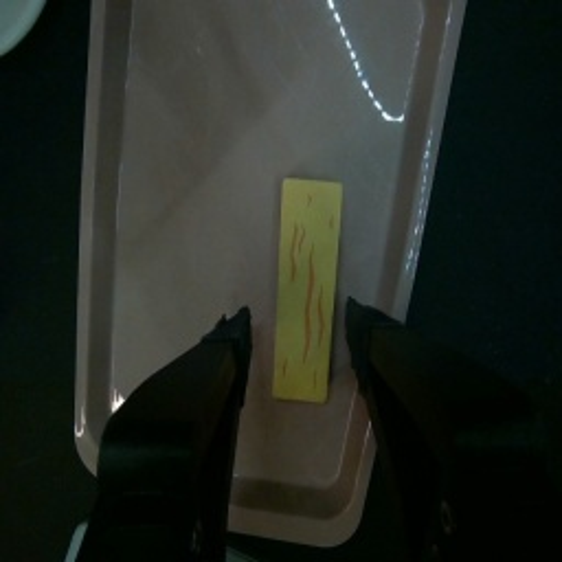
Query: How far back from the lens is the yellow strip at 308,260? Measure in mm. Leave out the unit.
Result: 150
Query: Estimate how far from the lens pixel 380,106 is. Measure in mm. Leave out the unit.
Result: 146
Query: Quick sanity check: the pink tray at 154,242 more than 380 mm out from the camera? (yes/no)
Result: no
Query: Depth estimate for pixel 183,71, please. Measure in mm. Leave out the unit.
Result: 152
